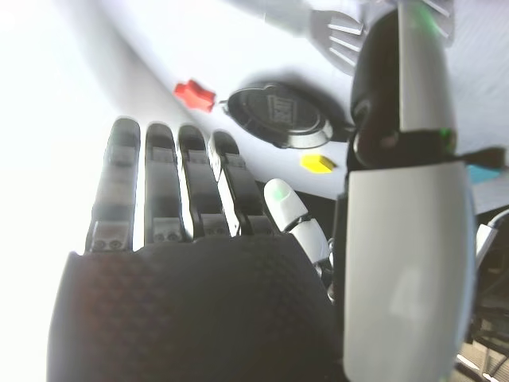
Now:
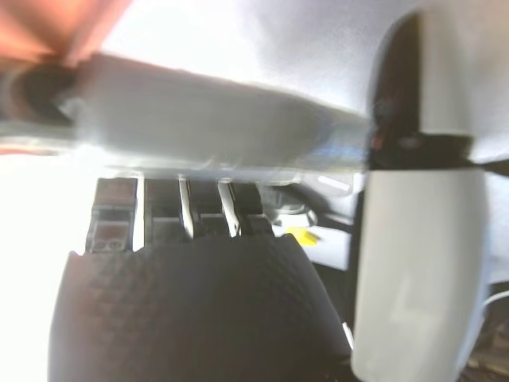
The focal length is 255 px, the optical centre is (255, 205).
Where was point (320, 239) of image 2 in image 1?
[335, 165]
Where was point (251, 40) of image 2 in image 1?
out of view
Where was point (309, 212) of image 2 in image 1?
[325, 126]
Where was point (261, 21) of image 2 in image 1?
out of view
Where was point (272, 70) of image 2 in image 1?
out of view
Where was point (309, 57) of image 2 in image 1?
out of view
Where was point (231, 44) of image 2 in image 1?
out of view
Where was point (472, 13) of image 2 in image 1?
out of view
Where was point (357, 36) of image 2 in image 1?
out of view
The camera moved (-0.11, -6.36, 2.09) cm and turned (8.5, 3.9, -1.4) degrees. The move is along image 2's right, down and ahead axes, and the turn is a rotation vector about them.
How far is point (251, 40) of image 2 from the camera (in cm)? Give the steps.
Same point in image 1: out of view, so can't triangulate
Estimated depth ≈ 14.9 cm
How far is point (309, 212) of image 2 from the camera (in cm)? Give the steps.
Same point in image 1: (325, 126)
Lens distortion: small
With the camera's turn undone = (325, 126) rotated by (-8.5, -3.9, 1.4) degrees = (306, 168)
Shift in y = 168 − 212 = -44 px
Pixels from centre = 168 − 205 = -37 px
Depth = (focal length × move down − pixels from centre × move ahead) ÷ shift = (255 × (-6.36) − (-37) × 2.09) ÷ (-44) = (-1621.8 − (-77.33)) ÷ (-44) = -1544.47 ÷ (-44) = 35.1 cm
